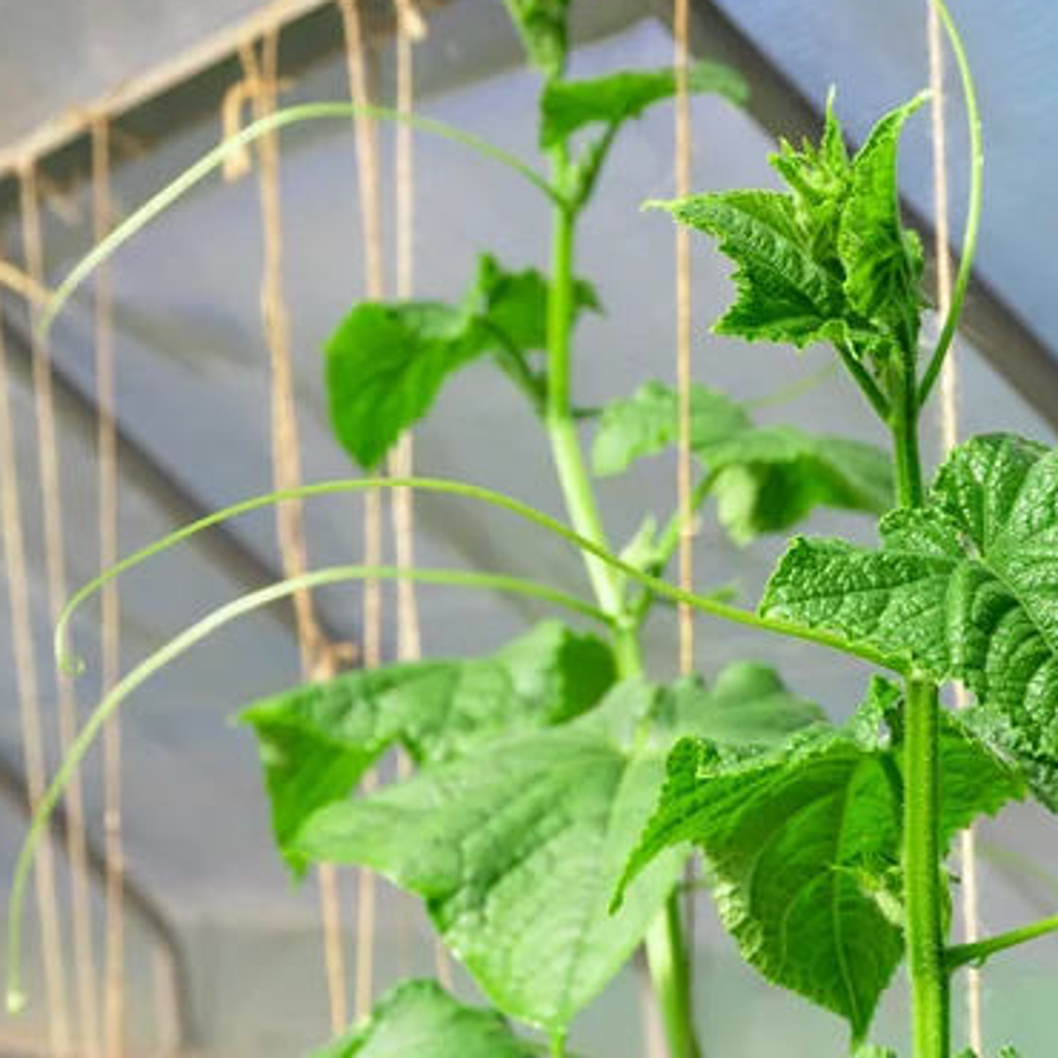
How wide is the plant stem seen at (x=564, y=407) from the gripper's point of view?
roughly 0.4 inches
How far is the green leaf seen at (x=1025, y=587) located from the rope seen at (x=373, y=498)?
It comes to 25.5 inches.
